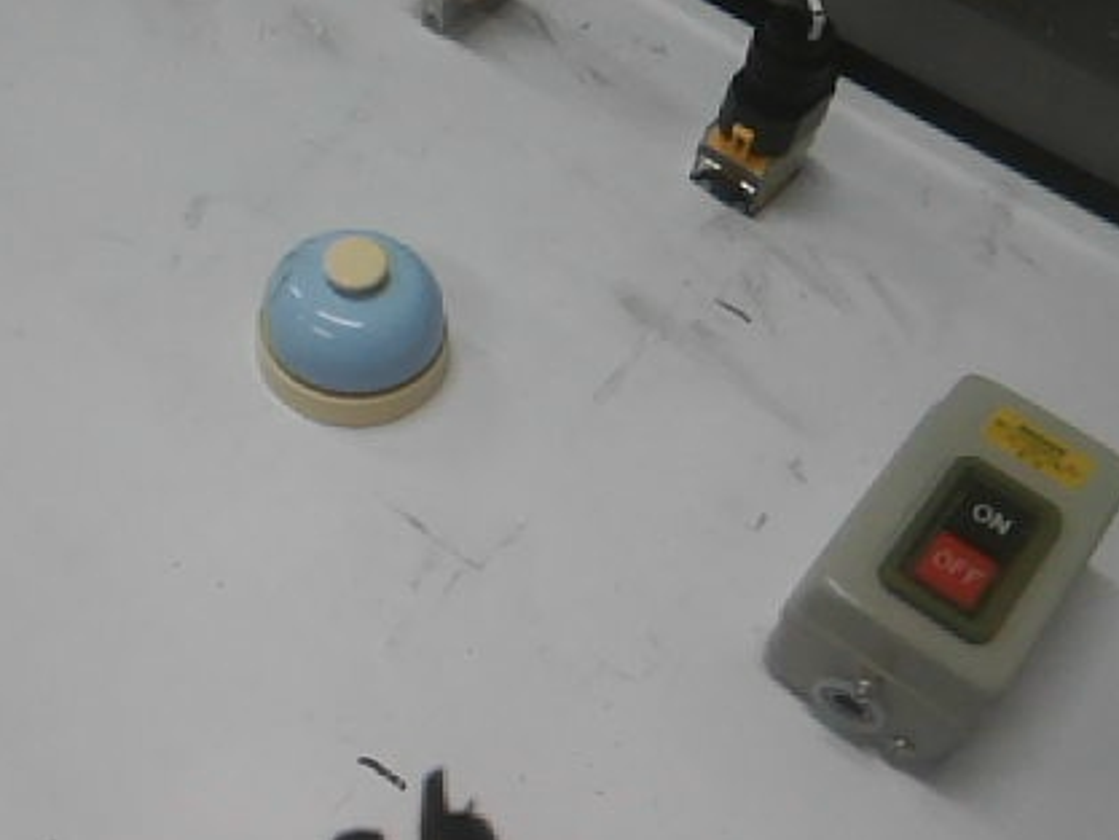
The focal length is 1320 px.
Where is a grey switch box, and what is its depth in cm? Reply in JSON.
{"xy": [921, 610], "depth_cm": 34.2}
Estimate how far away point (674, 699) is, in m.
0.382
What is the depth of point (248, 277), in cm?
45.0
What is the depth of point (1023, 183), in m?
0.496
